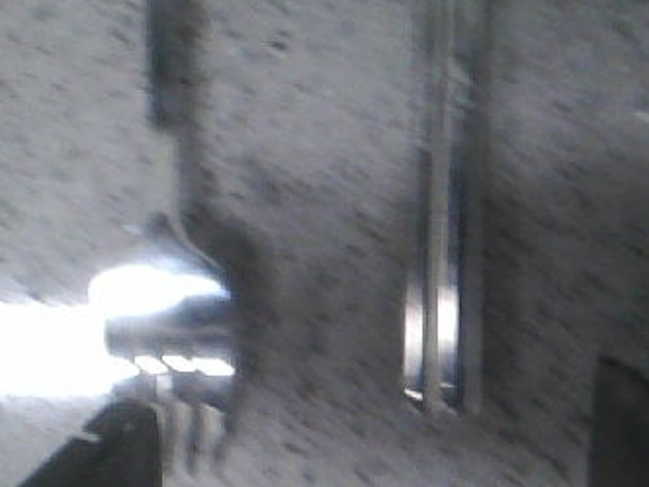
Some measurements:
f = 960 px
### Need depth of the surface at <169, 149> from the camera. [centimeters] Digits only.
19.2

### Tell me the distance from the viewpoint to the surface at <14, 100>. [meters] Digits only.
0.192

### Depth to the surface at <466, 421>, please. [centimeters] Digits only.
19.7

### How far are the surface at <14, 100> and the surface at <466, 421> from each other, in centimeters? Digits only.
11.1

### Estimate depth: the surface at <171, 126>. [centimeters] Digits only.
19.2

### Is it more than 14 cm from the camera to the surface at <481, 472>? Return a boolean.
true

